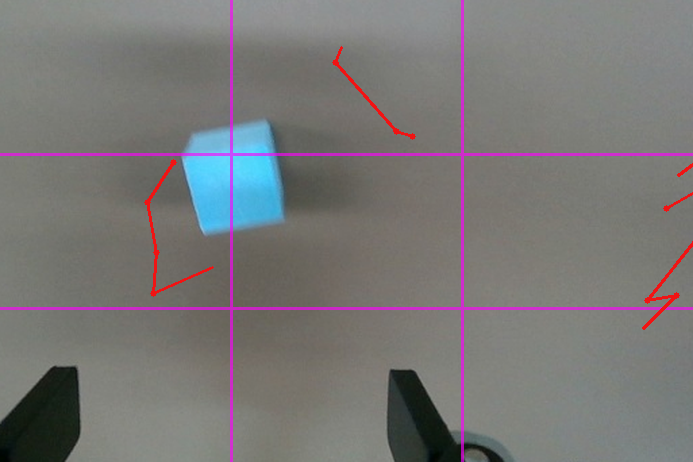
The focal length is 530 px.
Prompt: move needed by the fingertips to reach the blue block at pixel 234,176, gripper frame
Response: 1 centimetre left / 5 centimetres up / 21 centimetres forward

